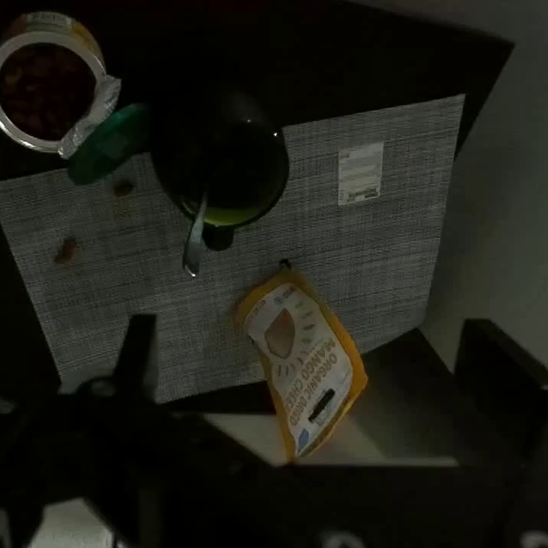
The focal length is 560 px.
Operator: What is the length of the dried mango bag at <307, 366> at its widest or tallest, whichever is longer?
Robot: 17.2 cm
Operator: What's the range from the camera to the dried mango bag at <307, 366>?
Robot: 52.8 cm
